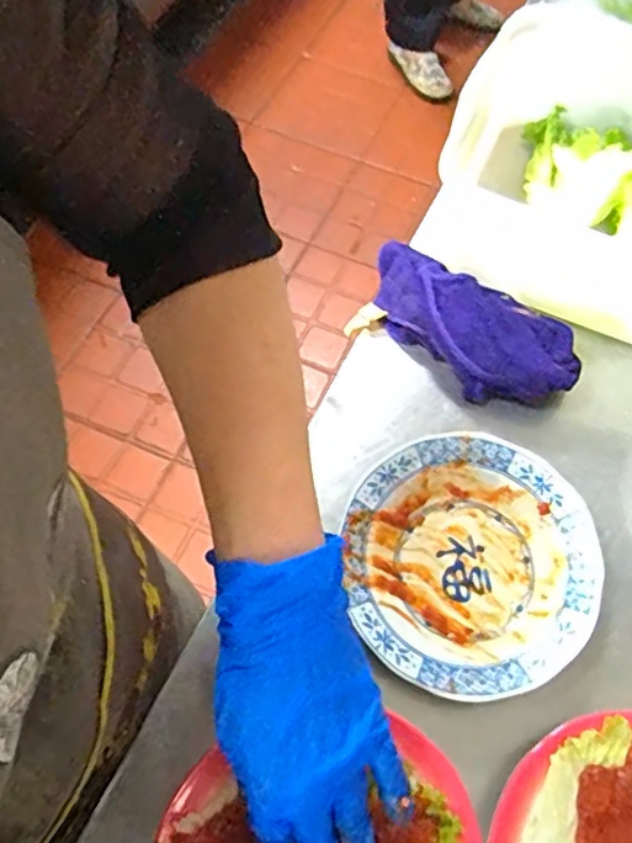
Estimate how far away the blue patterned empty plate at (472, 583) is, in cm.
45.8
